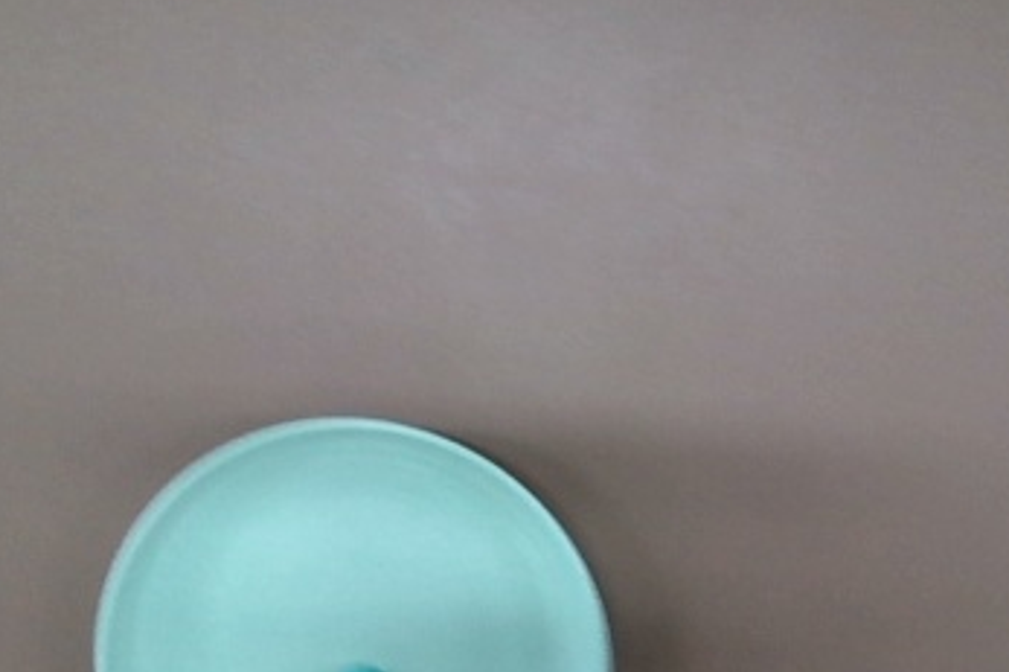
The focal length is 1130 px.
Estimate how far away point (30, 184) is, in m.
0.43
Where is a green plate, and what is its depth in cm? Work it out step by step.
Position in the image: (318, 551)
Edge pixels: (97, 667), (609, 667)
Apparent size = 609 - 97 = 512 px
True size: about 19.7 cm
Depth = focal length * true size / apparent size = 1130 * 19.7 / 512 = 43.5 cm
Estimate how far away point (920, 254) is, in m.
0.44
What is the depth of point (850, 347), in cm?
44.1
